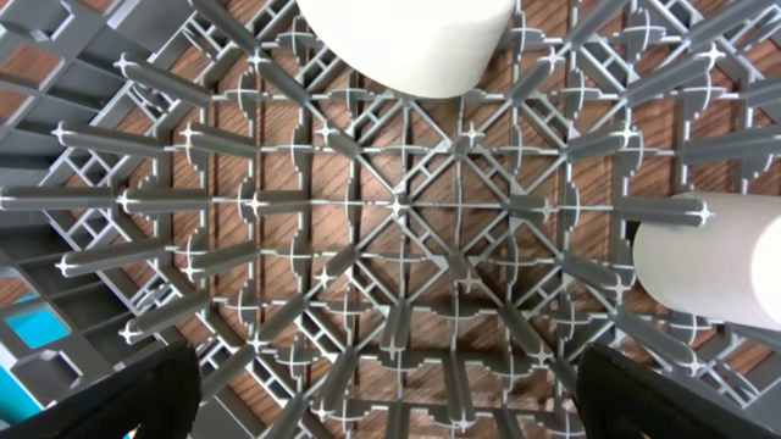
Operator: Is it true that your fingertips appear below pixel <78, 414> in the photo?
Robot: no
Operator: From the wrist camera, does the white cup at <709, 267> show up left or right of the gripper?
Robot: right
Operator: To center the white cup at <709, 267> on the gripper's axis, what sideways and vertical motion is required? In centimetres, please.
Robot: 15.5 right; 2.9 down
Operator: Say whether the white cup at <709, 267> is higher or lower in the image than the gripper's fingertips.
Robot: higher
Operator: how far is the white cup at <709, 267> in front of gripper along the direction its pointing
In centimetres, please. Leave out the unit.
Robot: 9.1
